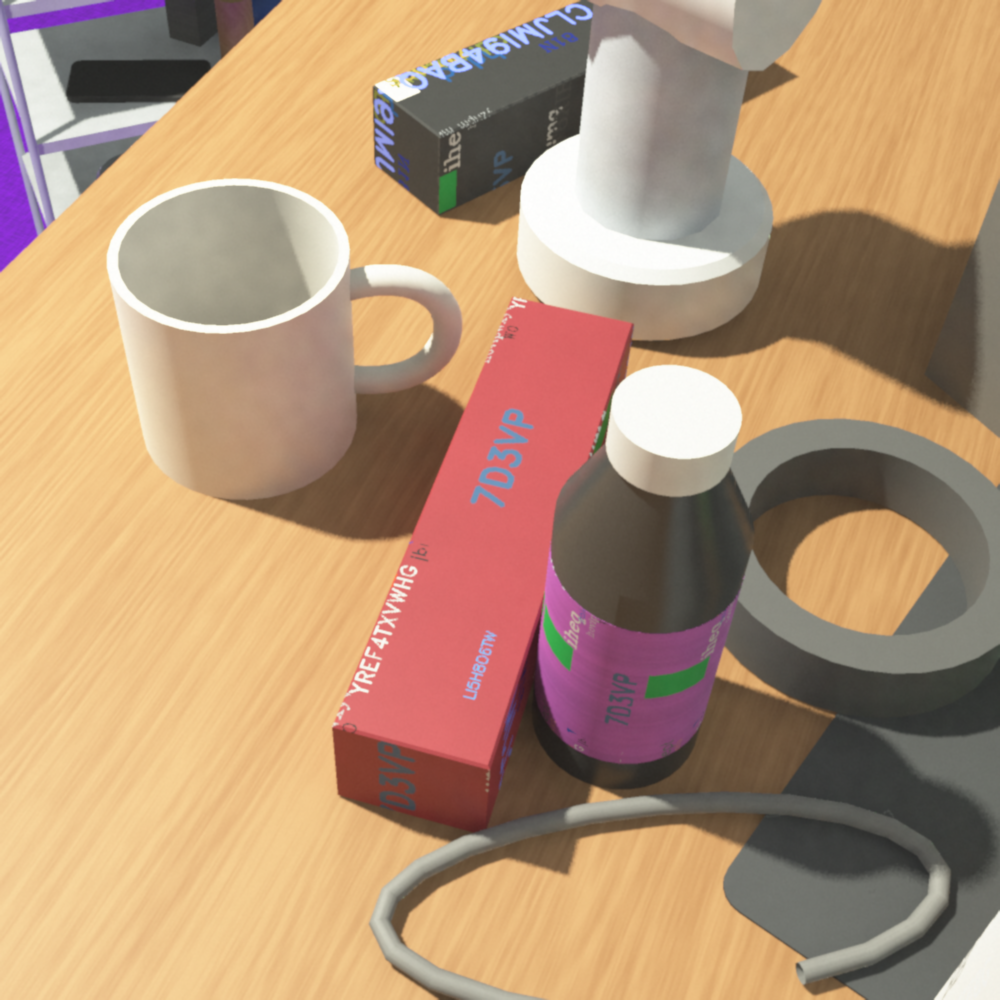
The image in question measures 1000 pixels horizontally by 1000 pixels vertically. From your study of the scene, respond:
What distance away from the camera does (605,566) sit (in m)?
0.337

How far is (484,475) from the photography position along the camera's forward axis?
1.416ft

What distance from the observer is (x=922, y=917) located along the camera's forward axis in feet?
1.236

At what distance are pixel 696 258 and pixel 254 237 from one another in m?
0.159

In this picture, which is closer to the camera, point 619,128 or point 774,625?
point 774,625

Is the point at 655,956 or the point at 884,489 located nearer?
the point at 655,956

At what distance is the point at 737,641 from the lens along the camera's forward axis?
16.98 inches

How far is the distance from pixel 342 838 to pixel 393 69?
386 millimetres

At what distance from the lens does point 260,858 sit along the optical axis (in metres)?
0.387

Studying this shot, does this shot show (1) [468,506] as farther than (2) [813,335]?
No

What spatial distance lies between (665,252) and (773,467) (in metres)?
0.101

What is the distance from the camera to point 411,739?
370 mm

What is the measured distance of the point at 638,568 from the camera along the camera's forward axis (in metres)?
0.334

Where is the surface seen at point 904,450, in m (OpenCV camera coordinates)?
(0.134, -0.016, 0.465)

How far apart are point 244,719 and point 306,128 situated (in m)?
0.300

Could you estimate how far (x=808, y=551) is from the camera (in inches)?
18.40

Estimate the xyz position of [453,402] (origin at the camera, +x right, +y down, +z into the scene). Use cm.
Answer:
(-1.7, -3.5, 50.5)
